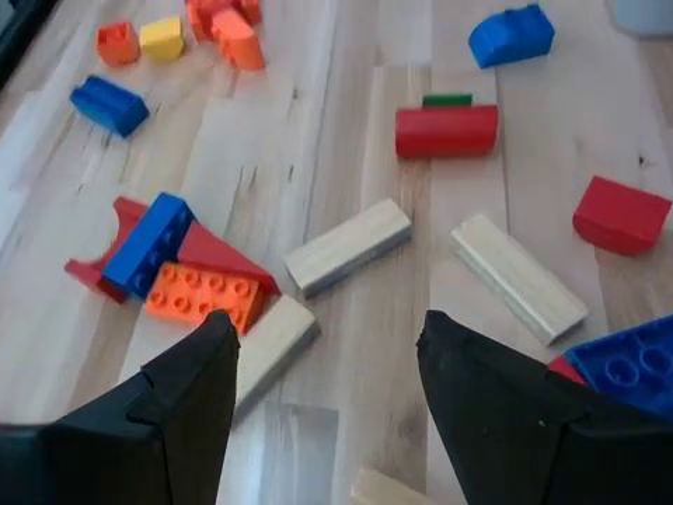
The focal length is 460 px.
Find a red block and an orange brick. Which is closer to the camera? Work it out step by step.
Red block: pixel (621, 212), depth ≈ 23.5 cm
Orange brick: pixel (117, 37), depth ≈ 41.4 cm
Depths: 23.5 < 41.4
Closer: red block
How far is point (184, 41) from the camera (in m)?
0.42
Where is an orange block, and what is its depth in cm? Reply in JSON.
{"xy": [191, 292], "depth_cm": 26.5}
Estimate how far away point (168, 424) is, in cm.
6.1
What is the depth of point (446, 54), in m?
0.35
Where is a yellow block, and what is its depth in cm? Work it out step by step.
Position in the image: (160, 34)
Opposite edges: (139, 43), (182, 37)
Size in the image = √((182 - 139)² + (43 - 37)²) = 43 px
Actual size ≈ 4.0 cm
Depth = focal length · actual size / size in the image = 460 · 4.0 / 43 = 42.8 cm
